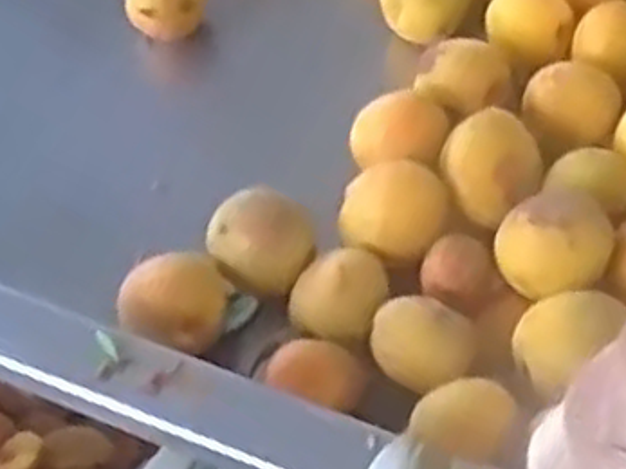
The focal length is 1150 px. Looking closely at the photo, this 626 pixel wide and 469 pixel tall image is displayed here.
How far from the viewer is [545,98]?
0.464 metres

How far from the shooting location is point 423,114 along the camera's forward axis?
46.5cm

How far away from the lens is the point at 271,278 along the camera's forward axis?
439 mm

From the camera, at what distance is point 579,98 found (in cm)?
46.3

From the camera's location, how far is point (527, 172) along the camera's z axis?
1.473ft

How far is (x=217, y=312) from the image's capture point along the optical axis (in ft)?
1.423

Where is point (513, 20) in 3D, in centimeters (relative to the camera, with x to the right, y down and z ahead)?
(8.9, -9.5, 50.1)

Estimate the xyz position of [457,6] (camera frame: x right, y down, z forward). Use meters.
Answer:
(0.065, -0.103, 0.515)

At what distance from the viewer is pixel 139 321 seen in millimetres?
433

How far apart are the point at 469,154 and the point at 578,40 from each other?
8.8cm

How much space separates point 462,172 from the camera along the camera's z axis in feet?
1.456

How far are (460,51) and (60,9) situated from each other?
251 mm

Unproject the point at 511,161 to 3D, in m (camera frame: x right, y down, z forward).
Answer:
(0.078, -0.029, 0.445)

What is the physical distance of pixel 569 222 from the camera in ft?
1.339
